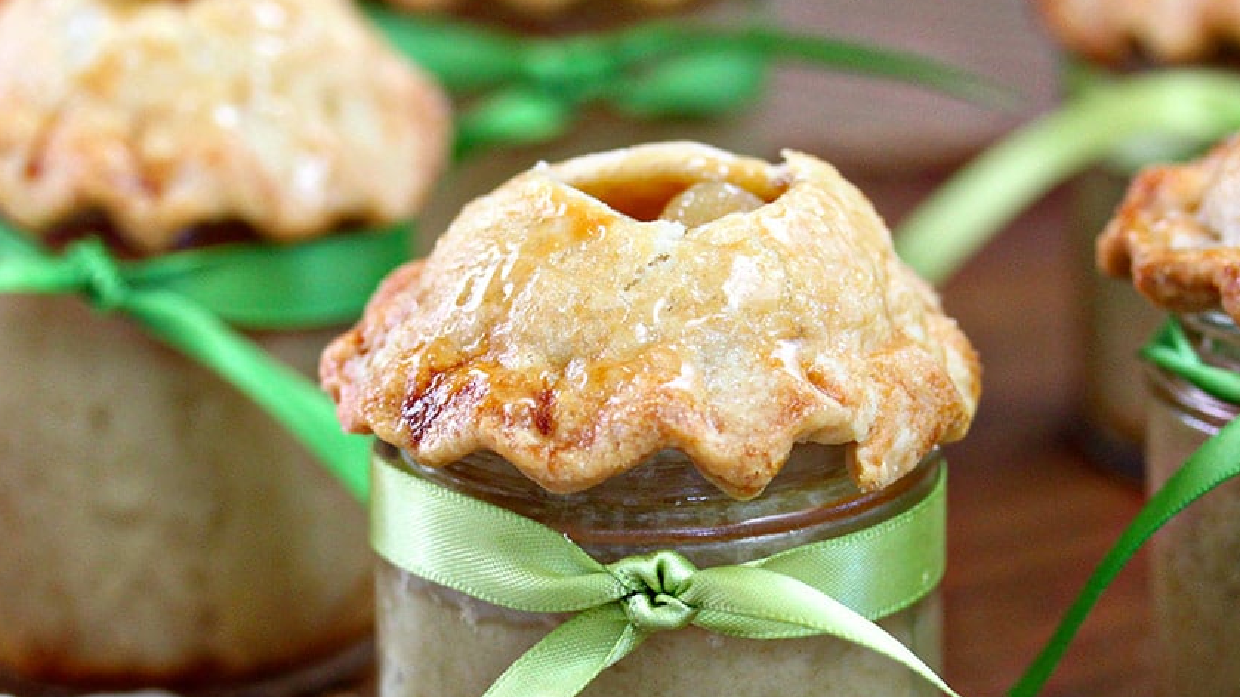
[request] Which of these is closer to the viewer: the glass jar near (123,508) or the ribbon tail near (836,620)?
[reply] The ribbon tail is closest.
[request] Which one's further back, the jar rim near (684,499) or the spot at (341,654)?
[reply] the spot at (341,654)
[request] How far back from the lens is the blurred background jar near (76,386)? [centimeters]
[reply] 45.8 centimeters, roughly.
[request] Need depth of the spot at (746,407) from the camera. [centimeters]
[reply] 35.3 centimeters.
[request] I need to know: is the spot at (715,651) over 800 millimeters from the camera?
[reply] no
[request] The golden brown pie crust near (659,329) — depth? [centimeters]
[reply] 35.8 centimeters.
